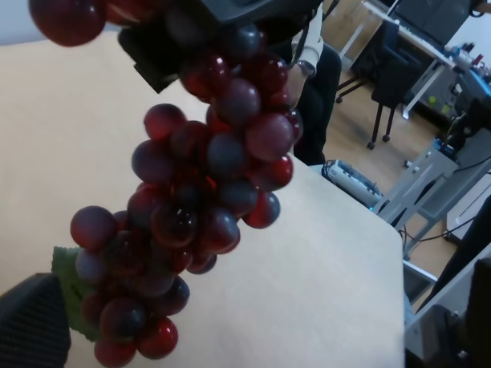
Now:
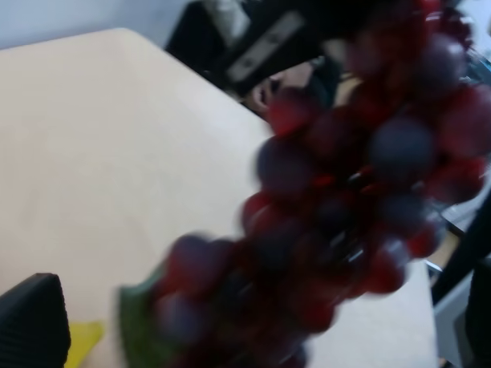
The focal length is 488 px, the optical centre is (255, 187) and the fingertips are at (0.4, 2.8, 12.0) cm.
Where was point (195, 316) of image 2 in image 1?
[95, 263]
